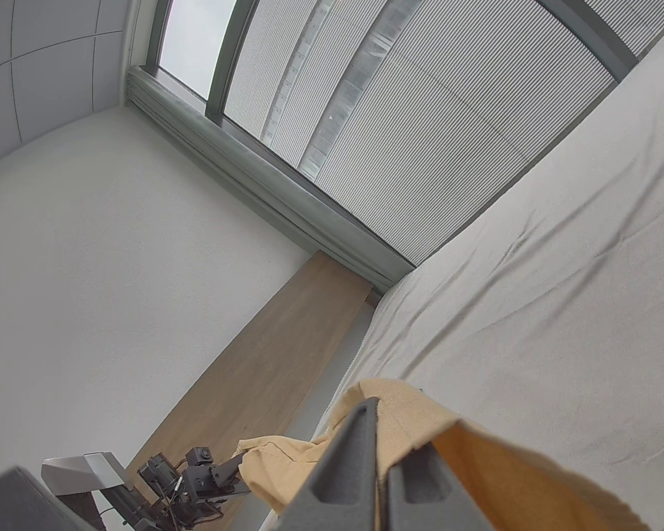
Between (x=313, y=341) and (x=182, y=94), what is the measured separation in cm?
184.7

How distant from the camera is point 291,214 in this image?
1.468 m

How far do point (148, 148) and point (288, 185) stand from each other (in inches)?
43.40

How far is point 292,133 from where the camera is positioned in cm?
140.4

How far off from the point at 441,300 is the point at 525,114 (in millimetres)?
831

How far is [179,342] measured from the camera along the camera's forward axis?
1.038 meters

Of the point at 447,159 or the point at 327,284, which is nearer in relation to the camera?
the point at 447,159

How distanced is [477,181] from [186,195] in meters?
1.592

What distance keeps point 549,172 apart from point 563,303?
0.549 m

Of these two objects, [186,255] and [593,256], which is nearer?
[593,256]

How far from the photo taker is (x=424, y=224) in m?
1.285

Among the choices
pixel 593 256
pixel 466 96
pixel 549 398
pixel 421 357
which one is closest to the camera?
pixel 549 398

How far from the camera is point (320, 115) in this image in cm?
125.8

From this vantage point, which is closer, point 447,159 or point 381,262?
point 447,159

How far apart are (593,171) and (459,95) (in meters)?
0.689

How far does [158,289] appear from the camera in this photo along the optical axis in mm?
1124

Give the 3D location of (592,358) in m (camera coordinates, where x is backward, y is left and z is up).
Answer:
(-0.218, -0.317, -0.120)

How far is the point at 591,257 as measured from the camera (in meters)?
0.303

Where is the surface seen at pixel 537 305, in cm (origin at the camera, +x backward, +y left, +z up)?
(-37.3, -35.8, -7.2)

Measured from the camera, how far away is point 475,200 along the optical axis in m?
1.079

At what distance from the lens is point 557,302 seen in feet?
1.080

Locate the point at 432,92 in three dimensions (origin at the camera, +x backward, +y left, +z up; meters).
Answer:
(-0.934, -0.401, 0.740)

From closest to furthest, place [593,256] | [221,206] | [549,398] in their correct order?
1. [549,398]
2. [593,256]
3. [221,206]
